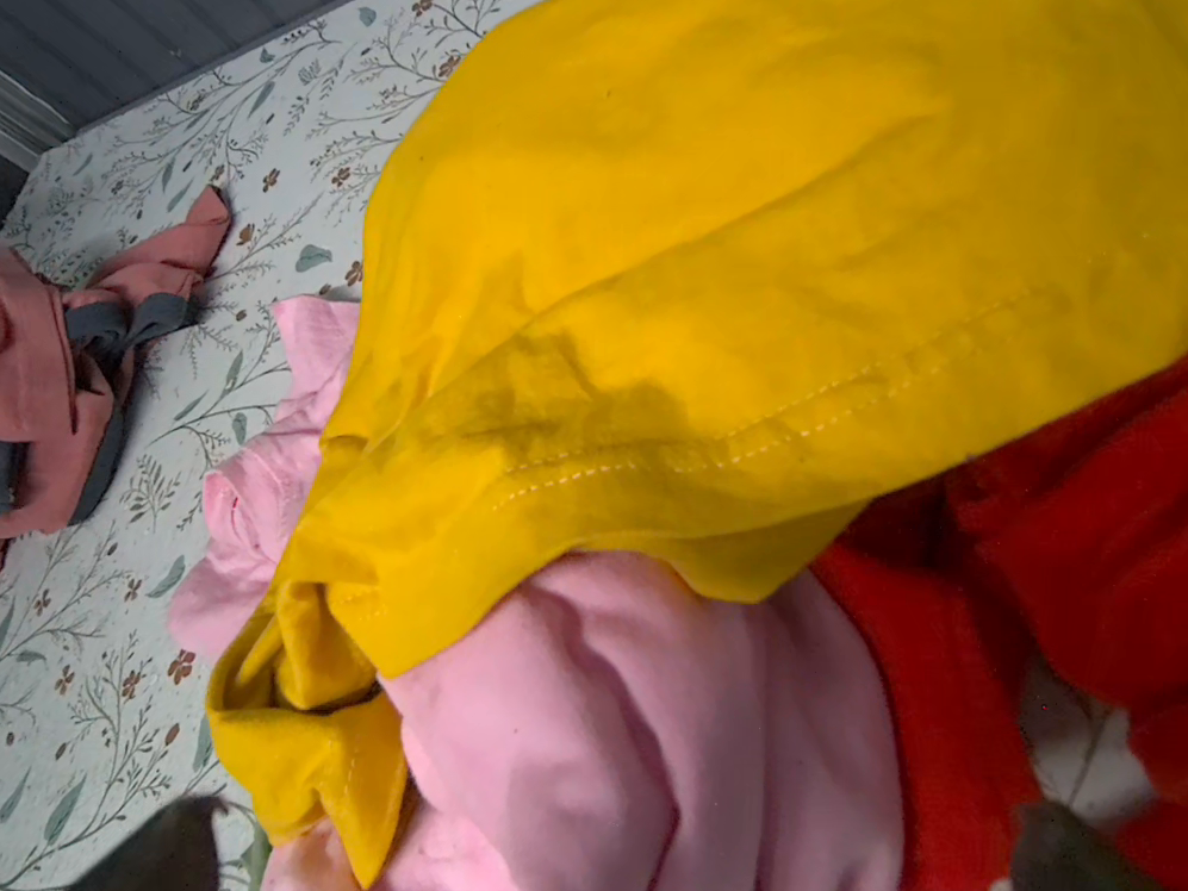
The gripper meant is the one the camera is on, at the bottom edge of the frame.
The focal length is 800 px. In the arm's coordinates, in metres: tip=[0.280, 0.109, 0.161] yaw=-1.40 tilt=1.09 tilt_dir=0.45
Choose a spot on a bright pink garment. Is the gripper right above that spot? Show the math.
Bright pink garment: at (604, 867)
Spot straight below the gripper: (786, 866)
Gap right in the picture ≈ -0.020 m
Gap up in the picture ≈ -0.001 m
Picture right, in the arm's axes = (cos(yaw), sin(yaw)) = (cos(-1.40), sin(-1.40)) = (0.170, -0.985)
Picture up, in the arm's axes = (-sin(yaw), cos(yaw)) = (0.985, 0.170)
Move = gap right × picture right + gap up × picture up = -0.020 × (0.170, -0.985) + (-0.001) × (0.985, 0.170) = (-0.004, 0.020) m
Target = tip + move = (0.280, 0.109) + (-0.004, 0.020) = (0.276, 0.129) m
Distance to move = √((-0.004)² + 0.020²) = 0.02040 m
Lined up (within 0.02 m)? 0.02040 ≥ 0.02, so no
